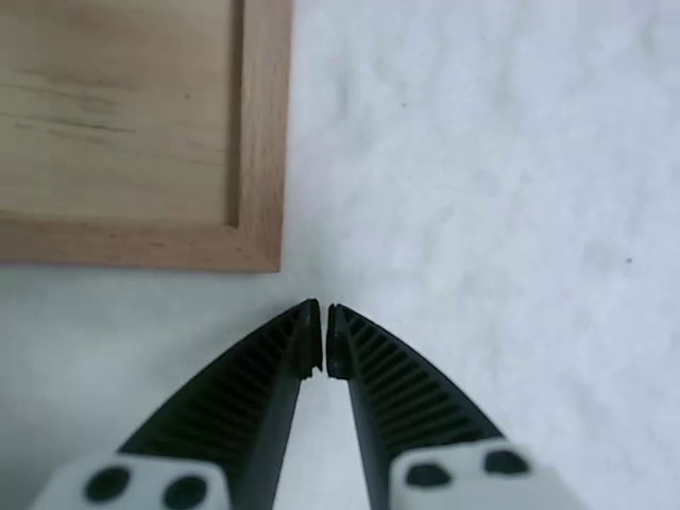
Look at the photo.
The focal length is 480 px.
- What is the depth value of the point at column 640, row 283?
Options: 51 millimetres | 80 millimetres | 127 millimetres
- 127 millimetres
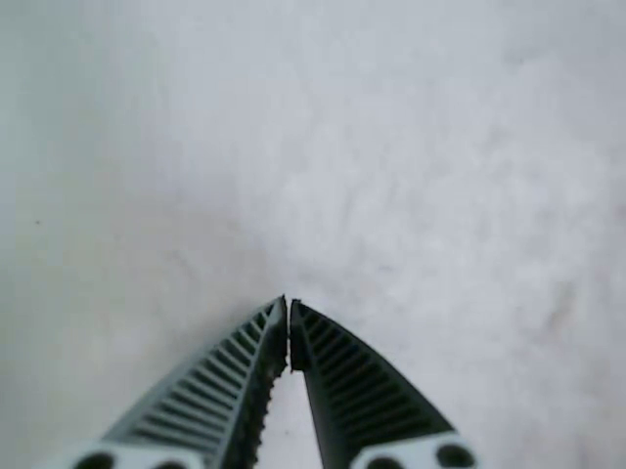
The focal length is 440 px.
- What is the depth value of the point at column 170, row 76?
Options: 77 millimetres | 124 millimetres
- 124 millimetres
